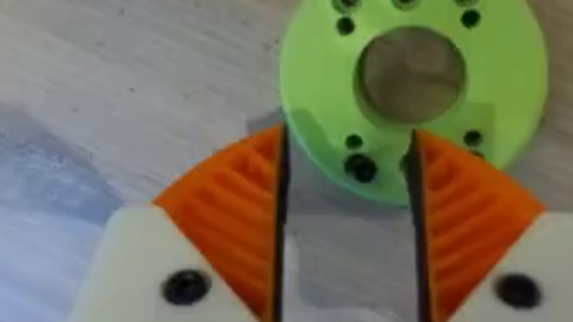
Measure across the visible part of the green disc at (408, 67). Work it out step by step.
Actual size ≈ 8.7 cm
Endpoints: (286, 114), (535, 20)
Apparent size = √((535 − 286)² + (114 − 20)²) = 266 px
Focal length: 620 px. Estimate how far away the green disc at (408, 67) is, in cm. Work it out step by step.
Depth = focal length × actual size / apparent size = 620 × 8.7 / 266 = 20.3 cm
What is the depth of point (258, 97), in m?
0.233
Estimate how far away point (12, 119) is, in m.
0.246
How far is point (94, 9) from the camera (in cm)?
23.1
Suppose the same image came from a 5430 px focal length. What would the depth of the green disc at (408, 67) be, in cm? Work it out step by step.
Depth = focal length × actual size / apparent size = 5430 × 8.7 / 266 = 177.6 cm
